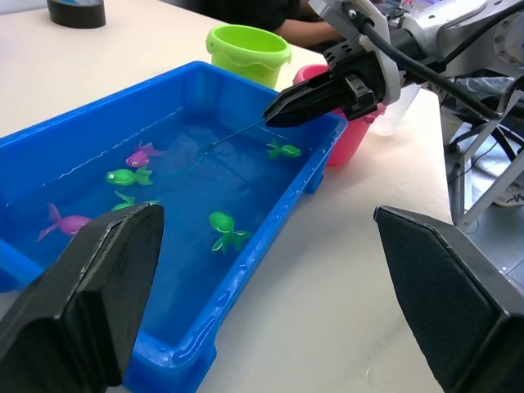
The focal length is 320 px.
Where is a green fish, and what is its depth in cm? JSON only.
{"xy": [123, 176], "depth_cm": 26.6}
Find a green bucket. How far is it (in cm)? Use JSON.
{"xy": [251, 52], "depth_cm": 36.0}
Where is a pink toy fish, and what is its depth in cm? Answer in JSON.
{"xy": [139, 160], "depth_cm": 28.8}
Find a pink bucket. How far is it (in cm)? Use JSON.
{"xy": [348, 143], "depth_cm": 33.3}
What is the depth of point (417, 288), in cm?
7.5
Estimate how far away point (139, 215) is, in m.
0.077
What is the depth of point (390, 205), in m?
0.339
